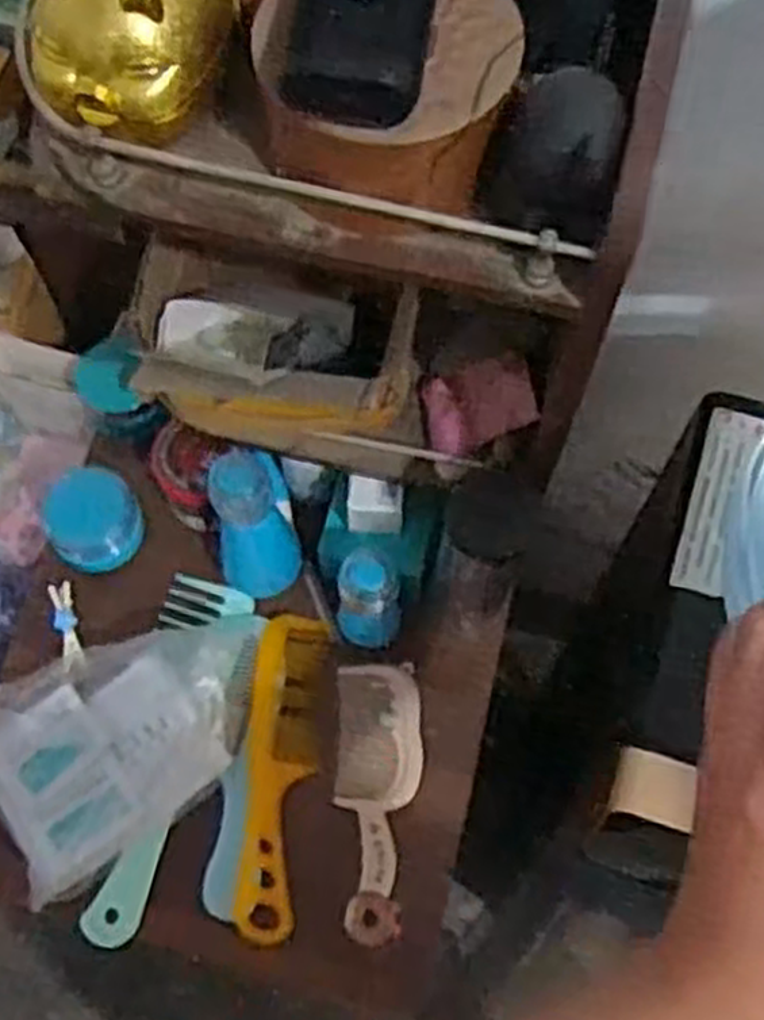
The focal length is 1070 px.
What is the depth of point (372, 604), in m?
0.661
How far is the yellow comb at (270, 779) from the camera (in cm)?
70.1
